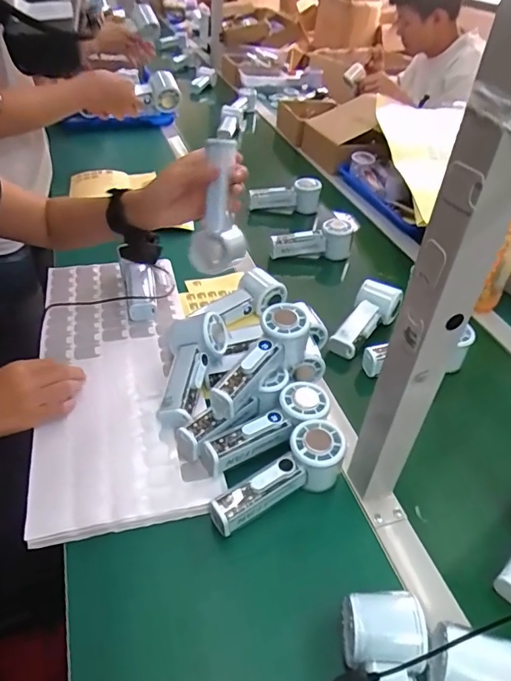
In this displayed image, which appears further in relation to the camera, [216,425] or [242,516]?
[216,425]

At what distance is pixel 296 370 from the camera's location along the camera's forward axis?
0.632m

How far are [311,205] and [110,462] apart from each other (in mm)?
775

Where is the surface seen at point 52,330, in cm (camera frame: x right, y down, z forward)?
(-28.8, -1.4, 69.2)

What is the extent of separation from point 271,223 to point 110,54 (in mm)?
875

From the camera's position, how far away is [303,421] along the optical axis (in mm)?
533

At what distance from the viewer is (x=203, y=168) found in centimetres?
55.4

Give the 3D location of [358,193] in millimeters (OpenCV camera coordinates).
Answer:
(259, -371, 1226)

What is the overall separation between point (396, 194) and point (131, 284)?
68.1cm

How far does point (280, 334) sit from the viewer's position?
21.94 inches

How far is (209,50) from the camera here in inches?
98.84

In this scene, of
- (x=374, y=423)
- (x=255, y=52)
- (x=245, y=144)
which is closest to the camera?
(x=374, y=423)

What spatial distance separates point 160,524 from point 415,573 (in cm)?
26.6

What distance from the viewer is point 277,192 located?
3.550 ft

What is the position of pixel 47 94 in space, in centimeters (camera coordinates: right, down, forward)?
(-38.3, -45.4, 89.8)

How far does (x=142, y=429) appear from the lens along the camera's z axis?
580mm

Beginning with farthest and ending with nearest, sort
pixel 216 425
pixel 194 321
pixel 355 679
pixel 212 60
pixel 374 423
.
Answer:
pixel 212 60 > pixel 194 321 > pixel 216 425 > pixel 374 423 > pixel 355 679

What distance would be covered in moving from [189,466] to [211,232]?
0.270 m

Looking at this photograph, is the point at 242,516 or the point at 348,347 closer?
the point at 242,516

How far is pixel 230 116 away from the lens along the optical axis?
5.098ft

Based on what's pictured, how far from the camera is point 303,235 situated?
90.1cm

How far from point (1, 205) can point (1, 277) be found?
0.322m
